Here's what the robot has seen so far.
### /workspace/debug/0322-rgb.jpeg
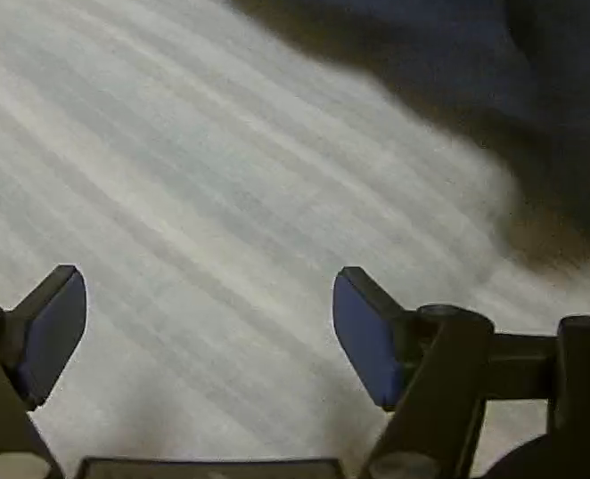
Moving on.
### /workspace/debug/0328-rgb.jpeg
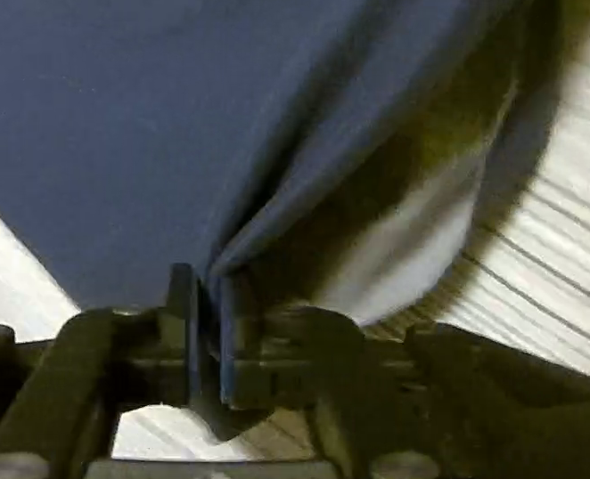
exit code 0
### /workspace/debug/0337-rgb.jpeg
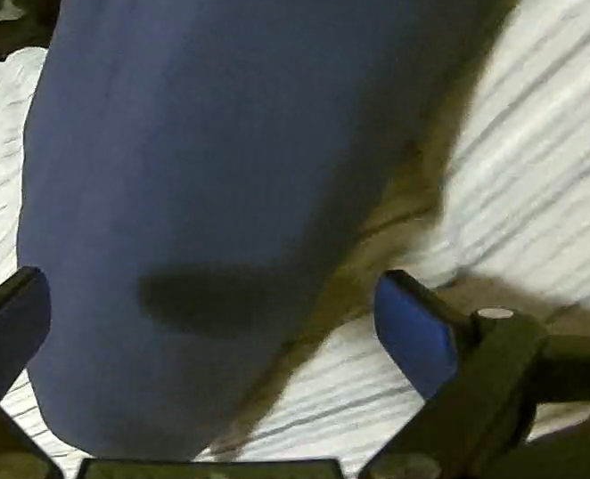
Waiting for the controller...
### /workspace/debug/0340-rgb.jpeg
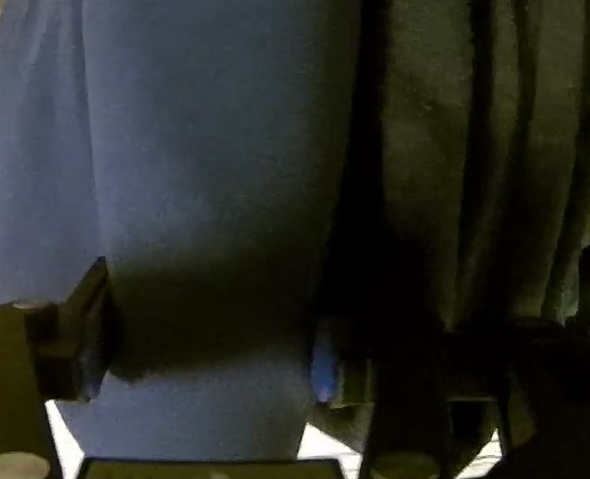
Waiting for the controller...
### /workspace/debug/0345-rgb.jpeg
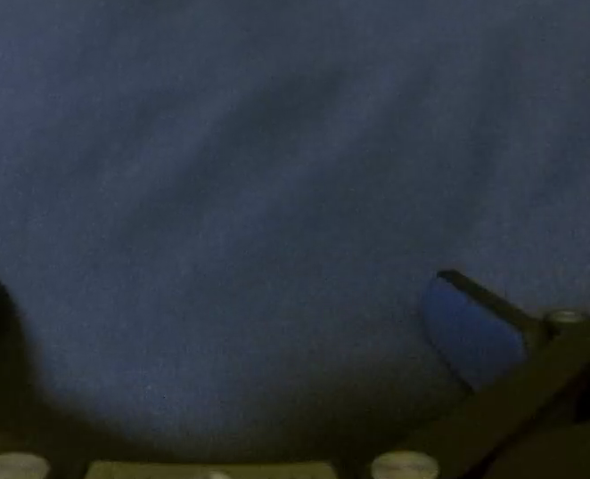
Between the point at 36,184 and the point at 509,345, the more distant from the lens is the point at 36,184.
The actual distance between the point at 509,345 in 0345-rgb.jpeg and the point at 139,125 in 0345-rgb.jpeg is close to 9 cm.
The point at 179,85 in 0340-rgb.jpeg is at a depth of 10 cm.
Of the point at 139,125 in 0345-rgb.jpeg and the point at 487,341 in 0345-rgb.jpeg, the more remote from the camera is the point at 139,125 in 0345-rgb.jpeg.
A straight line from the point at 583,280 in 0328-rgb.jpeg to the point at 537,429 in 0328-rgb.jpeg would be 16 cm long.
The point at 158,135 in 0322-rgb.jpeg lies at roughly 29 cm from the camera.
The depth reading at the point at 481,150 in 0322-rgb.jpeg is 30 cm.
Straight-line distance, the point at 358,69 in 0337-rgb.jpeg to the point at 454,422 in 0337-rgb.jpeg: 9 cm.
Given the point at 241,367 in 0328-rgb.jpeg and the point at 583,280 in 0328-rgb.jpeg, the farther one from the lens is the point at 583,280 in 0328-rgb.jpeg.
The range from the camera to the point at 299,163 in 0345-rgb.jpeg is 14 cm.
